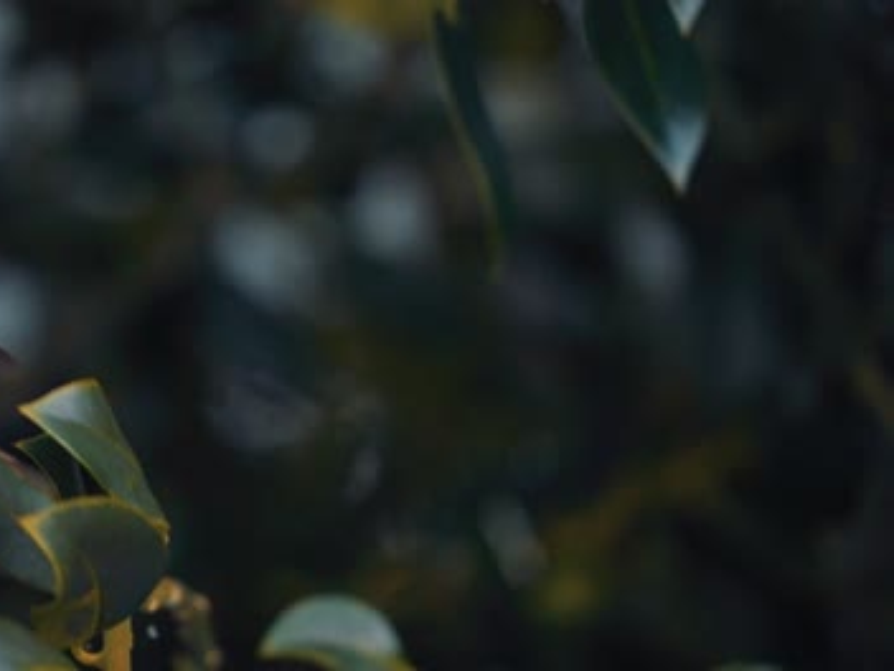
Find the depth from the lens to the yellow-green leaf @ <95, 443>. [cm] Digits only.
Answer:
84
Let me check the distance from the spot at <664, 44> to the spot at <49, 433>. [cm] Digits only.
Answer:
26
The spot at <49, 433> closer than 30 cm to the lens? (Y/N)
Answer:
N
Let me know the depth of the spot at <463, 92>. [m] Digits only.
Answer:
1.04
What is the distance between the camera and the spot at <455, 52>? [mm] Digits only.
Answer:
1035
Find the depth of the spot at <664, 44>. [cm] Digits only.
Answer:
100
